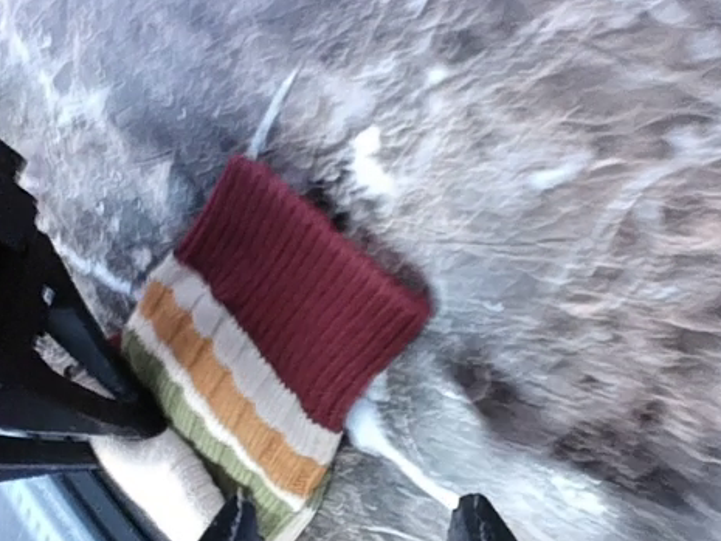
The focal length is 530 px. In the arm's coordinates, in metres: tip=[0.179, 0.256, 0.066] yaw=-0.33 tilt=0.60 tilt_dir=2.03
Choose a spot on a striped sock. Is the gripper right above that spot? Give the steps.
Striped sock: pixel (262, 327)
Where the gripper would land: (461, 400)
Error right in the image ≈ -0.055 m
Error up in the image ≈ 0.015 m
Image right, in the arm's axes = (cos(yaw), sin(yaw)) = (cos(-0.33), sin(-0.33)) = (0.946, -0.324)
Image up, in the arm's axes = (-sin(yaw), cos(yaw)) = (0.324, 0.946)
Move = error right × image right + error up × image up = -0.055 × (0.946, -0.324) + 0.015 × (0.324, 0.946) = (-0.047, 0.032) m
New position = tip + move = (0.179, 0.256) + (-0.047, 0.032) = (0.132, 0.288) m
Length of the move = √((-0.047)² + 0.032²) = 0.057 m
Lined up (within 0.02 m)? 0.057 ≥ 0.02, so no
